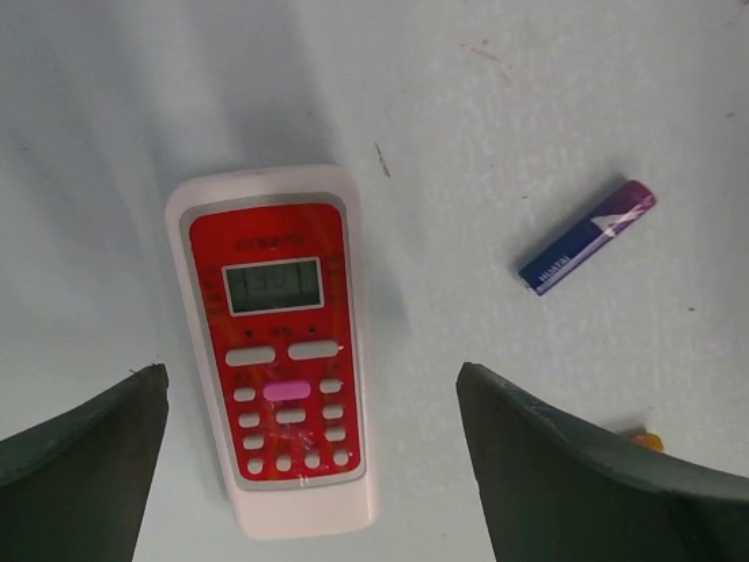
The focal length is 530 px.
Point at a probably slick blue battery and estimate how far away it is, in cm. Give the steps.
Location: (632, 200)
Edges: (577, 223), (598, 250)
Size in the image = √((598 − 577)² + (250 − 223)²) = 34 px
True size ≈ 1.1 cm
Depth = focal length × true size ÷ size in the image = 530 × 1.1 ÷ 34 = 17.1 cm
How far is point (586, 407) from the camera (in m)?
0.208
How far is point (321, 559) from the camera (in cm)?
23.6
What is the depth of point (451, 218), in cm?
17.2
